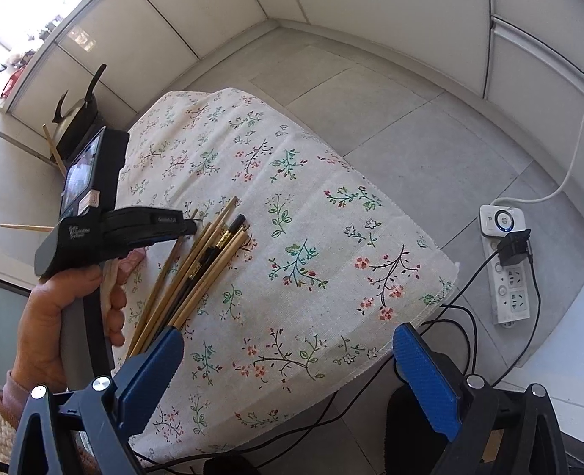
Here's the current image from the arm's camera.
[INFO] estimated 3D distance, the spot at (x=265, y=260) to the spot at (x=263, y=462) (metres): 0.46
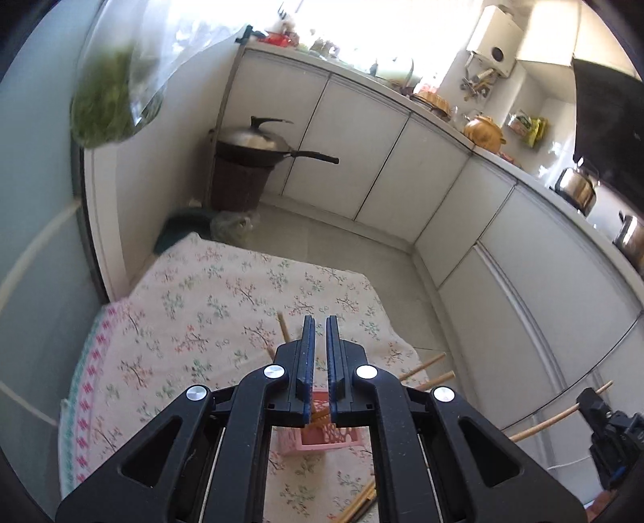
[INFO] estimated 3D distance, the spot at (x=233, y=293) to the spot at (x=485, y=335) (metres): 0.87
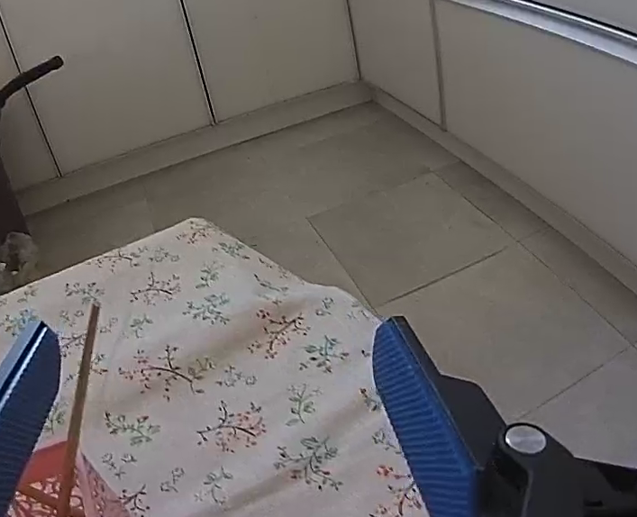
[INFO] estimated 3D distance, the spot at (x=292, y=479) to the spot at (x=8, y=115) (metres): 1.11
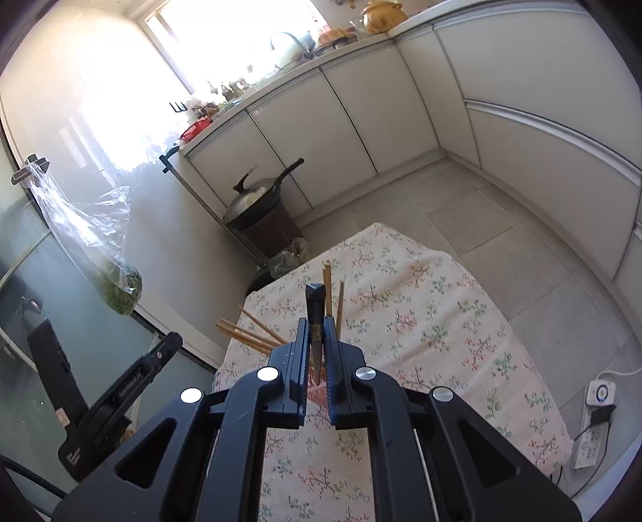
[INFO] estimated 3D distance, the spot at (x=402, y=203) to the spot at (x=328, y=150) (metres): 0.45
